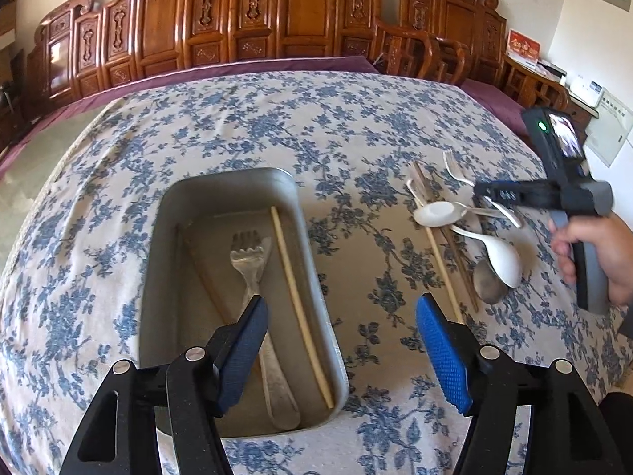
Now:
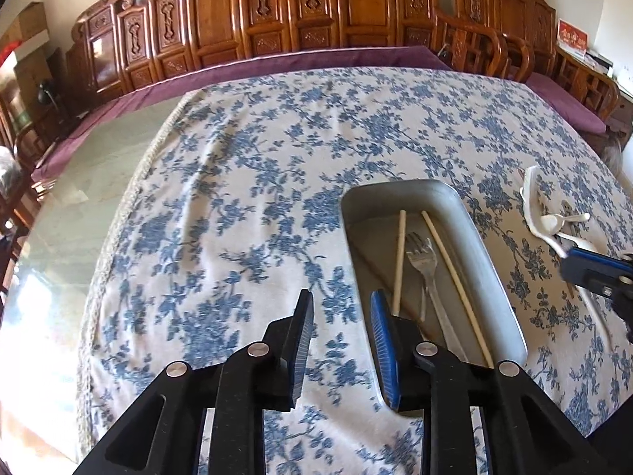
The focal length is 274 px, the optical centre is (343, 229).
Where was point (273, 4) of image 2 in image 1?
[215, 14]
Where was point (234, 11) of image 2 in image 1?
[178, 21]
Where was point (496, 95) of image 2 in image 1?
[416, 94]
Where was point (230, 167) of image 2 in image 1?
[115, 170]
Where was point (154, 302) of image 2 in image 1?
[36, 293]
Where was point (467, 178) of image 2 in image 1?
[343, 172]
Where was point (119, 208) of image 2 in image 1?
[31, 208]
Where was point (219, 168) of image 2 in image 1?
[108, 171]
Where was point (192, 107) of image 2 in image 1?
[111, 114]
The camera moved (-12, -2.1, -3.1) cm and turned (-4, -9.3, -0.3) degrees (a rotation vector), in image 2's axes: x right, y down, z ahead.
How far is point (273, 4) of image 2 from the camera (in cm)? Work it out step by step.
Match in image 1: (215, 14)
Lens distortion: too large to triangulate
Depth by eye: about 89.1 cm
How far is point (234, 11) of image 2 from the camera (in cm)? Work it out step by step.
Match in image 1: (178, 21)
Lens distortion: too large to triangulate
Depth by eye: about 88.1 cm
